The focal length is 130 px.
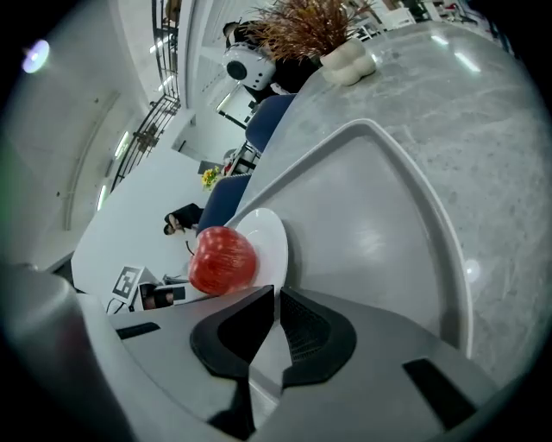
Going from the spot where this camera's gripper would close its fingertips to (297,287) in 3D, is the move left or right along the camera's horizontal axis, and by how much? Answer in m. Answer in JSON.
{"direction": "right", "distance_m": 0.029}

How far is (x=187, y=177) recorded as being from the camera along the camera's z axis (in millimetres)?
2279

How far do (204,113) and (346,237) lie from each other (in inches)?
245.44

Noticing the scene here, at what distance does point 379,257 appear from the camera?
0.076m

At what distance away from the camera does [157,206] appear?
2032 millimetres

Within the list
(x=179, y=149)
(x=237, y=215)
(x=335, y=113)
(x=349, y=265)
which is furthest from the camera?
(x=179, y=149)

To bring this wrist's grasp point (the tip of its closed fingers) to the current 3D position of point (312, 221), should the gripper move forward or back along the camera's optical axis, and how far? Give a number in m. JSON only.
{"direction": "forward", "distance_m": 0.032}

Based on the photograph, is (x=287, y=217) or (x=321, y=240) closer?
(x=321, y=240)

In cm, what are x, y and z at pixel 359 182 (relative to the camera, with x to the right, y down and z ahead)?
(7.5, -3.9, 10.5)

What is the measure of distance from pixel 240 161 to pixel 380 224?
1.264m

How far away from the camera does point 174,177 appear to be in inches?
84.38

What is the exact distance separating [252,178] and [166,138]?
449.7 cm

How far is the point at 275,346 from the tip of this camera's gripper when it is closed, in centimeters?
8.1

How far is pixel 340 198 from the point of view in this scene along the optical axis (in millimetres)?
118

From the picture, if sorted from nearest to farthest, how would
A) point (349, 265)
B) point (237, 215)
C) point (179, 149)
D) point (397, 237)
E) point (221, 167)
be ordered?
point (397, 237), point (349, 265), point (237, 215), point (221, 167), point (179, 149)

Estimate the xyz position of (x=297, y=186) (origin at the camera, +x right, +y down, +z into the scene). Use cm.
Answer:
(3.0, -5.2, 17.5)

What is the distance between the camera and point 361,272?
0.275ft

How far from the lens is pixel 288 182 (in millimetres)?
193

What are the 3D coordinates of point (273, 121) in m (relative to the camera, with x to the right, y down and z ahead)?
(-0.012, -0.436, 0.466)

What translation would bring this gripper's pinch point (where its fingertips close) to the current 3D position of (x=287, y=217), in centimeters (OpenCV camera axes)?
(2.2, -6.2, 6.7)

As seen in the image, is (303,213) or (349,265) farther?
(303,213)

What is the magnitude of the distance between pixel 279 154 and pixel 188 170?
2823 millimetres

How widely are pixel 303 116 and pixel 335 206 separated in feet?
1.038

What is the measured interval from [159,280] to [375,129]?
3.552 m

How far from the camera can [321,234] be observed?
0.409 feet

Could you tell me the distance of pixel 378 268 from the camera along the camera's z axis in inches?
2.96

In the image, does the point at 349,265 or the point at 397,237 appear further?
the point at 349,265
